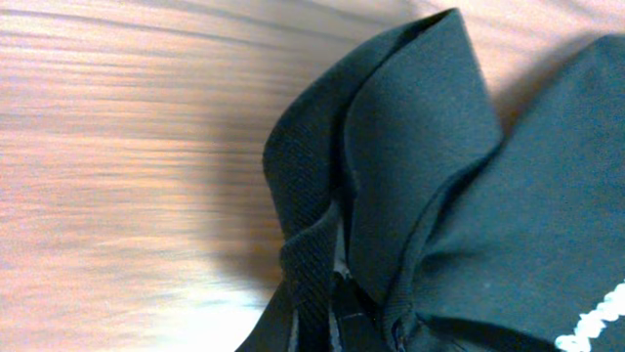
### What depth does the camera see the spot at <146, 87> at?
Approximately 16.0 cm

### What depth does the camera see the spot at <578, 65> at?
Approximately 18.0 cm

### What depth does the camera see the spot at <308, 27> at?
Approximately 17.2 cm

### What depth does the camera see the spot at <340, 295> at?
Approximately 7.8 cm

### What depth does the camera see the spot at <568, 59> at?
Approximately 18.6 cm

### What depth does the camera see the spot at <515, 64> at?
Approximately 18.2 cm

